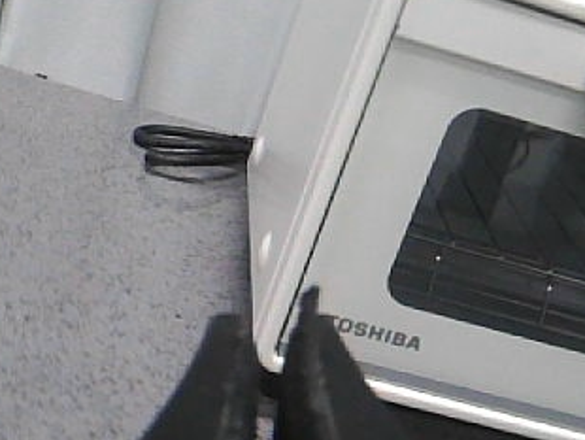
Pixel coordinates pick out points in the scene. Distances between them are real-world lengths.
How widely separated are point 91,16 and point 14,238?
24.0 cm

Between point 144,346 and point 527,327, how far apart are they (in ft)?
0.531

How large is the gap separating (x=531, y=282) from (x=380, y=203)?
0.071 metres

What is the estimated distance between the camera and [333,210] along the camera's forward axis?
0.353m

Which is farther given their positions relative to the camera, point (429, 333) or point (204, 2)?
point (204, 2)

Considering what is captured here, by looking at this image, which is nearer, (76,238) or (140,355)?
(140,355)

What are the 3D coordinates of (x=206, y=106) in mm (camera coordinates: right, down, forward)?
(-65, -85, 692)

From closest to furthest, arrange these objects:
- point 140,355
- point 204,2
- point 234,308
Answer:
point 140,355
point 234,308
point 204,2

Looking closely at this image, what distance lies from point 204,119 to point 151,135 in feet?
0.290

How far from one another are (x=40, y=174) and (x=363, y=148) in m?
0.251

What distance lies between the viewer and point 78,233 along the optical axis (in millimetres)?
482

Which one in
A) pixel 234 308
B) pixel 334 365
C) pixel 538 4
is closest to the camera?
pixel 334 365

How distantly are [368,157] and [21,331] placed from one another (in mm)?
165

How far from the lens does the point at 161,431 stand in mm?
85

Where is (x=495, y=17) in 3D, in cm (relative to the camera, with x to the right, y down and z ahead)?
(7.2, -7.1, 32.4)

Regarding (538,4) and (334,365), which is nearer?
(334,365)

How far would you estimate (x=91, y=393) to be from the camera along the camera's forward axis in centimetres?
37.5

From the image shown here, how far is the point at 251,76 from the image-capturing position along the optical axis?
682 mm

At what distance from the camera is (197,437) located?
3.31 inches

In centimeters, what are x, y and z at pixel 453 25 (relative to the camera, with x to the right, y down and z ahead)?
(5.7, -6.8, 32.4)

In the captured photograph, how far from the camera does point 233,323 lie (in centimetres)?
11.0

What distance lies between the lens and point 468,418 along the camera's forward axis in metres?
0.384

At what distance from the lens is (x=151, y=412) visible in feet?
1.238
